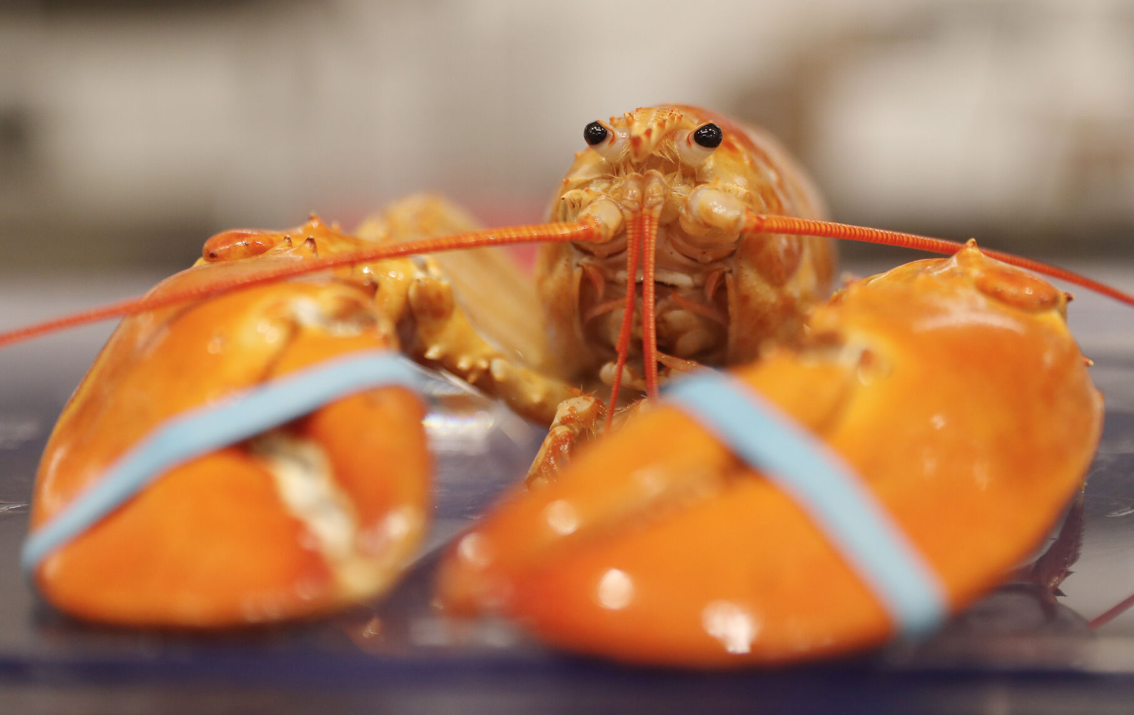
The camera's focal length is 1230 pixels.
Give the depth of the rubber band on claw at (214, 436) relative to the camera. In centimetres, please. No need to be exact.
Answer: That's 20 centimetres.
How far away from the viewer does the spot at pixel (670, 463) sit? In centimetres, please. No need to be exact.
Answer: That's 19 centimetres.
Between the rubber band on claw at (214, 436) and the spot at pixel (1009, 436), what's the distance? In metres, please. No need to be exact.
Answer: 0.13 metres
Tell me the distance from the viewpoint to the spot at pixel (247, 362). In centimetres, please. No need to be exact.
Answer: I'd estimate 21 centimetres.
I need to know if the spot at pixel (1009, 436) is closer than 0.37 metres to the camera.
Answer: yes
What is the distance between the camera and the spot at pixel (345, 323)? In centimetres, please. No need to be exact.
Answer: Estimated at 22 centimetres.
